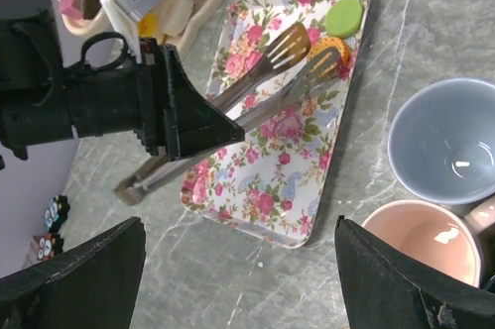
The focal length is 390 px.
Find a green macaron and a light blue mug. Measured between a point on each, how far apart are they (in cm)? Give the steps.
Green macaron: at (343, 17), depth ≈ 42.6 cm
Light blue mug: at (458, 141), depth ≈ 30.9 cm
Gap in the image plane ≈ 16.1 cm
Depth gap = 42.6 - 30.9 = 11.7 cm
Straight-line distance = √(gap in the image plane² + depth gap²) = √(16.1² + 11.7²) = 19.9 cm
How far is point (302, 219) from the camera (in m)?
0.427
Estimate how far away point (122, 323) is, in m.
0.123
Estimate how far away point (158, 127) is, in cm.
34.4
